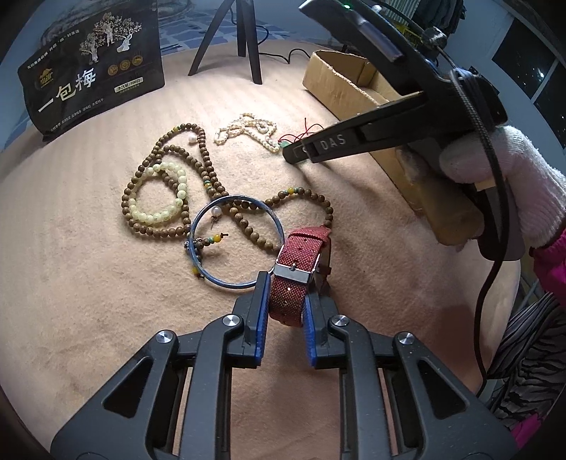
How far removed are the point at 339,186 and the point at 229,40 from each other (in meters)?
0.537

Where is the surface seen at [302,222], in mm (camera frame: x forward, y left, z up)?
(176, -15, 1)

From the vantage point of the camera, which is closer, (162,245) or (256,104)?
(162,245)

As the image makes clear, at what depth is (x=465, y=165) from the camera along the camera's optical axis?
7.3cm

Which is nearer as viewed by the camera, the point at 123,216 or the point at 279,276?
the point at 279,276

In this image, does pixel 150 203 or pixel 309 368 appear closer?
pixel 309 368

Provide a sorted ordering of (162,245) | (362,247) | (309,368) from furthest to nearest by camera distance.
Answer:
(362,247), (162,245), (309,368)

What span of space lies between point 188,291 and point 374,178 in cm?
20.8

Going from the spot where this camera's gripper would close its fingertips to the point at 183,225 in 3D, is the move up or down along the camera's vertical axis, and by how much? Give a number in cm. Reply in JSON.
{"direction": "up", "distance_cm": 3.3}

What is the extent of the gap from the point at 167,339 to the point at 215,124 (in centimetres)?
21.8

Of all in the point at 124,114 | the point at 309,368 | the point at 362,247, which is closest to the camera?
the point at 309,368

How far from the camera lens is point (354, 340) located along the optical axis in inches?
2.61

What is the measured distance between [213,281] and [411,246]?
0.594ft

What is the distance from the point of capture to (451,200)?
10.1cm

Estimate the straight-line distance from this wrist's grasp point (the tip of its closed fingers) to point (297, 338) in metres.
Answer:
0.045

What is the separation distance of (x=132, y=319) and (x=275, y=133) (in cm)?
21.9

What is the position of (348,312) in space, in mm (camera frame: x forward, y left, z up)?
(148, -49, -66)

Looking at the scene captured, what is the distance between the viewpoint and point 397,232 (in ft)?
0.629

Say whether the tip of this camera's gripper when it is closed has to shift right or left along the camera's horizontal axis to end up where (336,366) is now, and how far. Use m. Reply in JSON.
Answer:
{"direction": "right", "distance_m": 0.020}

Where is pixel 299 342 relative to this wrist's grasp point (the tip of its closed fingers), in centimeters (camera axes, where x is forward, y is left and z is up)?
(0.2, -1.1, -4.6)

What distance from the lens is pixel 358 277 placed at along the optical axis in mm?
163

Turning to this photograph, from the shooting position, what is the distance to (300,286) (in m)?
0.100

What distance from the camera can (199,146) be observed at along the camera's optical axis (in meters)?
0.190

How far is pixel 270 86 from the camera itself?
11.03 inches

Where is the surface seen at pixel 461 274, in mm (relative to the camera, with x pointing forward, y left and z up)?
(186, -209, -60)

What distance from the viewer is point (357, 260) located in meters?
0.169

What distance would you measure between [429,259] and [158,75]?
1.396 feet
